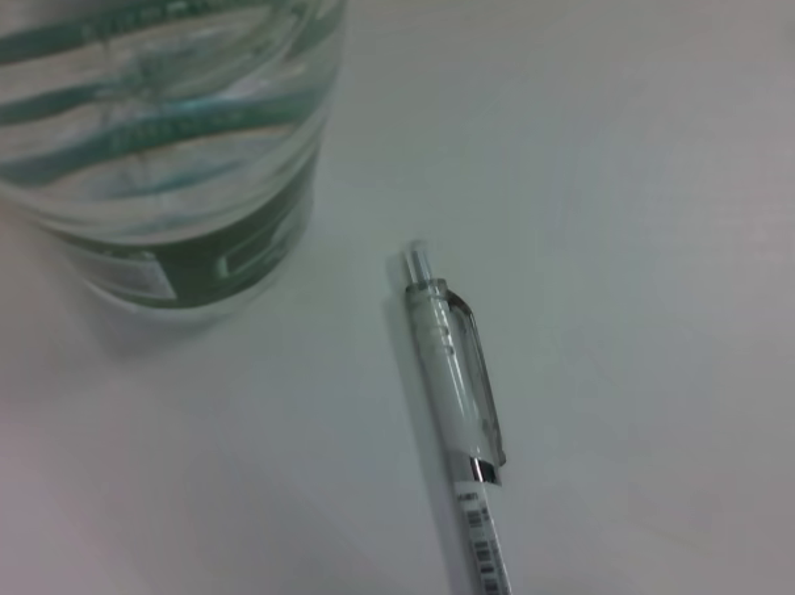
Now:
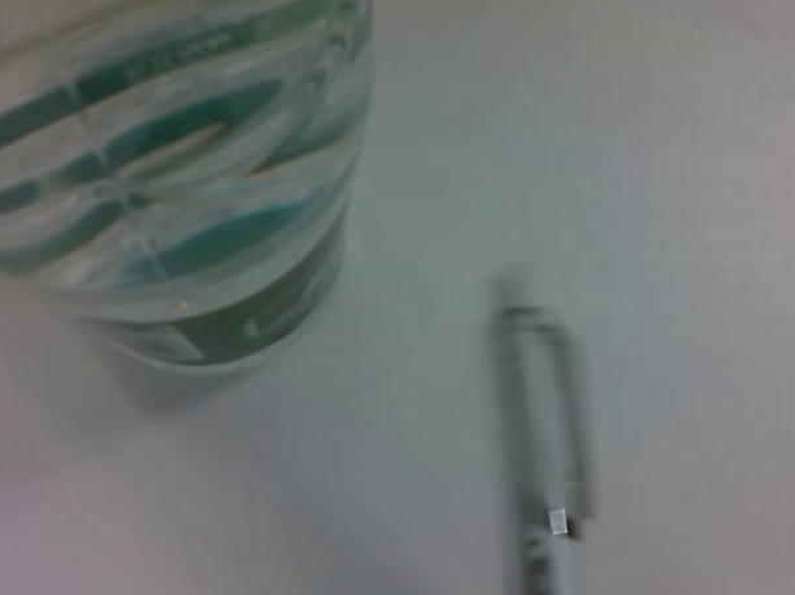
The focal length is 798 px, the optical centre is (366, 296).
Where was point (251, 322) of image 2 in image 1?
[223, 259]
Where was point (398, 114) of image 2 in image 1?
[368, 94]
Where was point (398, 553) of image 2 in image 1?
[346, 500]
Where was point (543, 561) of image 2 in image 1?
[479, 513]
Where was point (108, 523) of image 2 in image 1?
[70, 458]
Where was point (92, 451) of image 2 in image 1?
[59, 389]
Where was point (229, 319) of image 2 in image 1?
[204, 251]
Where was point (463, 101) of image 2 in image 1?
[429, 86]
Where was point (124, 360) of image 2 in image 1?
[94, 306]
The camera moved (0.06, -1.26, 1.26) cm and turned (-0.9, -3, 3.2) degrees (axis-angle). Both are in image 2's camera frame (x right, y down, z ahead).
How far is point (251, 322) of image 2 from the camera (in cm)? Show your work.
Match in image 1: (223, 259)
Lens distortion: small
With the camera's turn undone = (223, 259) rotated by (0.9, 3, -3.2) degrees = (263, 254)
Shift in y = 254 − 322 = -68 px
Pixels from centre = 254 − 296 = -42 px
Depth = (focal length × move down − pixels from centre × move ahead) / shift = (798 × (-1.26) − (-42) × 1.26) / (-68) = (-1005.48 − (-52.92)) / (-68) = -952.56 / (-68) = 14.0 cm
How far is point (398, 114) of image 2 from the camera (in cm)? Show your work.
Match in image 1: (368, 94)
Lens distortion: small
With the camera's turn undone = (368, 94) rotated by (0.9, 3, -3.2) degrees = (398, 79)
Shift in y = 79 − 114 = -35 px
Pixels from centre = 79 − 296 = -217 px
Depth = (focal length × move down − pixels from centre × move ahead) / shift = (798 × (-1.26) − (-217) × 1.26) / (-35) = (-1005.48 − (-273.42)) / (-35) = -732.06 / (-35) = 20.9 cm
